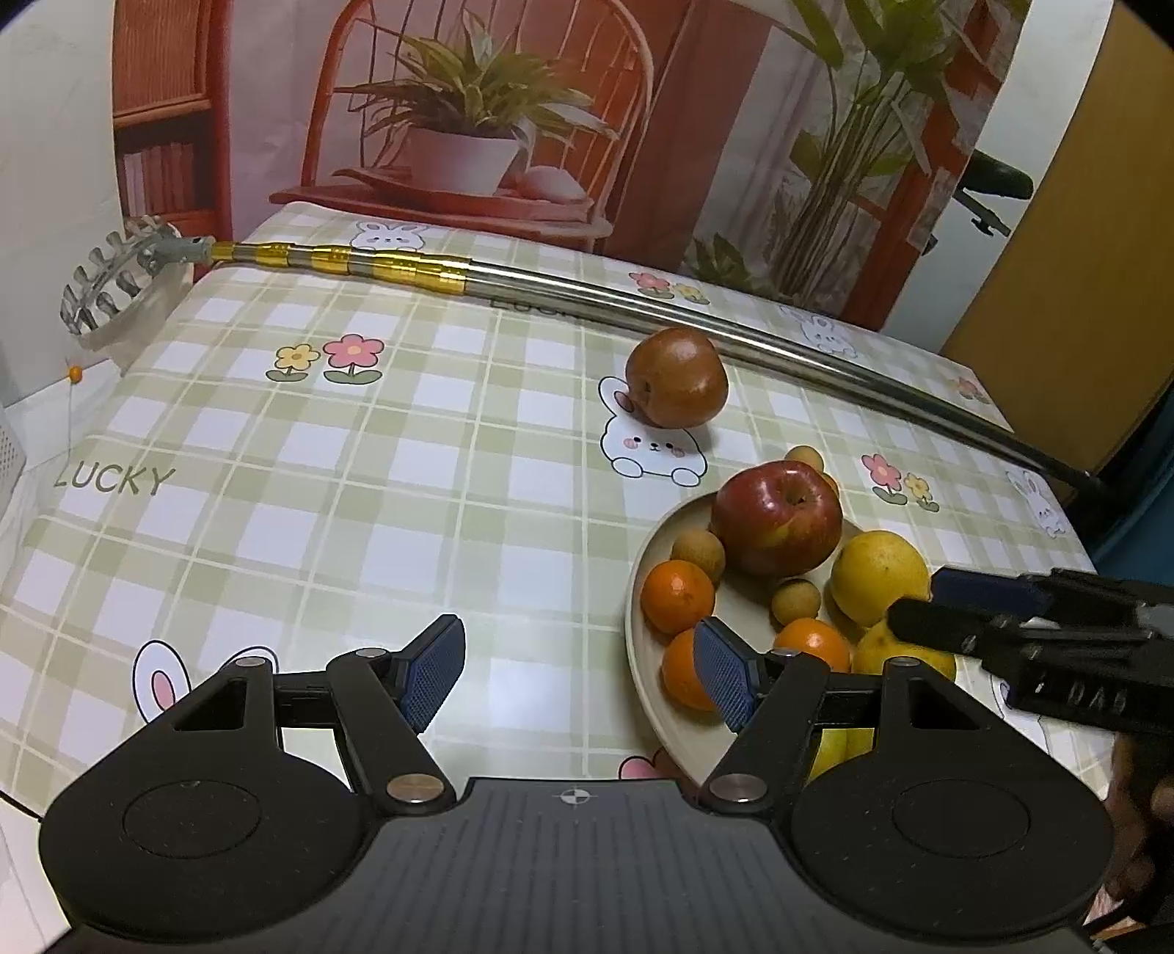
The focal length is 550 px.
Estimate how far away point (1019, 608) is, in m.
0.181
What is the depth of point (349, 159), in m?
0.564
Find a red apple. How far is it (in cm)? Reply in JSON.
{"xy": [776, 516], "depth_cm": 25.4}
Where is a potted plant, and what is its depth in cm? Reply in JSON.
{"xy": [470, 147], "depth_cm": 57.9}
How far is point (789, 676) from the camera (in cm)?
9.0
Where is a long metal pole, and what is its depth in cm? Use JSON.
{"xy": [661, 312], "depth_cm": 42.3}
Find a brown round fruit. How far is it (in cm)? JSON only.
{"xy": [677, 376], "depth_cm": 32.9}
